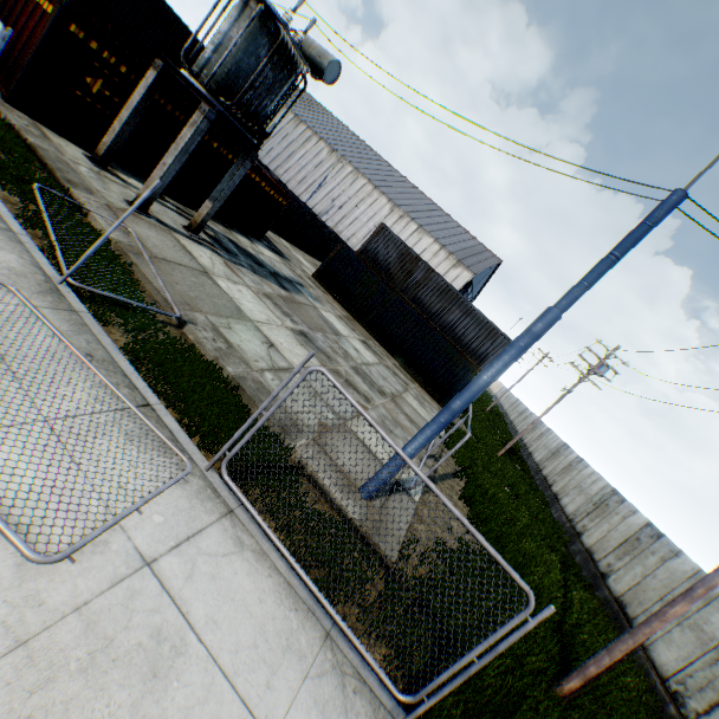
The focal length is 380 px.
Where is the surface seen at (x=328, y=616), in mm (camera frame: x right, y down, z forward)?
(-383, 3184, 4757)

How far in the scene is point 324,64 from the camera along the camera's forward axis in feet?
39.4

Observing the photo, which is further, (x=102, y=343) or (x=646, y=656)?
(x=646, y=656)

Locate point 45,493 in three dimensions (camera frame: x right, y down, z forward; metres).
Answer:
(-2.83, 1.20, 3.48)

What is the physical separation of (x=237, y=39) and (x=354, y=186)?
46492 mm

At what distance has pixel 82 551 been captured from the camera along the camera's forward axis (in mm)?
3367

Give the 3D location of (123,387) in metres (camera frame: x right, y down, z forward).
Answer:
(-3.21, 0.37, 5.21)

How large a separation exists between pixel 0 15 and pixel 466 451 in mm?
21255

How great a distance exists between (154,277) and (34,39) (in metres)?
7.47

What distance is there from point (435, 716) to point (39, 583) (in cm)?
479

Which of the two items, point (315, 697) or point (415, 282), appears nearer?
point (315, 697)

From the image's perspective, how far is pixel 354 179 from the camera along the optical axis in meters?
53.4

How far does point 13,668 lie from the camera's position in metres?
2.57

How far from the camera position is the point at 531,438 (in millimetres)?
37979

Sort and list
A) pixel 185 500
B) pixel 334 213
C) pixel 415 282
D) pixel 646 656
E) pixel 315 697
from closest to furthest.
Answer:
pixel 315 697
pixel 185 500
pixel 646 656
pixel 415 282
pixel 334 213

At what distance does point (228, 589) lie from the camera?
4.08 metres

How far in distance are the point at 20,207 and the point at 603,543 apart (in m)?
22.5

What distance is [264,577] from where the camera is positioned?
4.52 m

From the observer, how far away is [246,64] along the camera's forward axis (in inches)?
413

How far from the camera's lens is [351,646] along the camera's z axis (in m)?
4.67

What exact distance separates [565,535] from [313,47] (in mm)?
23824

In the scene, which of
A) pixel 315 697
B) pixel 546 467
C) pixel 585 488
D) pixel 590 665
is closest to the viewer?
pixel 315 697
